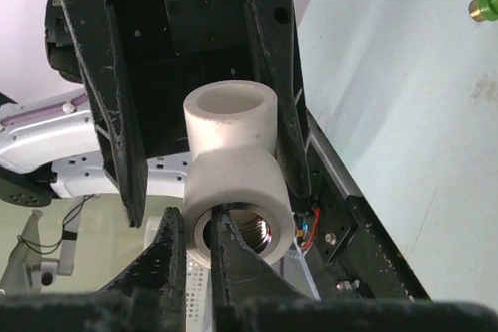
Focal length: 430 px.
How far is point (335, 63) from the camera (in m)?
0.590
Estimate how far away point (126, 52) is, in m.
0.217
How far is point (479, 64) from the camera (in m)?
0.367
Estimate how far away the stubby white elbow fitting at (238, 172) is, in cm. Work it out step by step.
True size ≈ 3.1 cm
Edge pixels: (188, 180), (279, 167)
Size in pixels = √((279 - 188)² + (180 - 167)²) = 92 px
Depth = focal length × true size / size in pixels = 430 × 3.1 / 92 = 14.5 cm
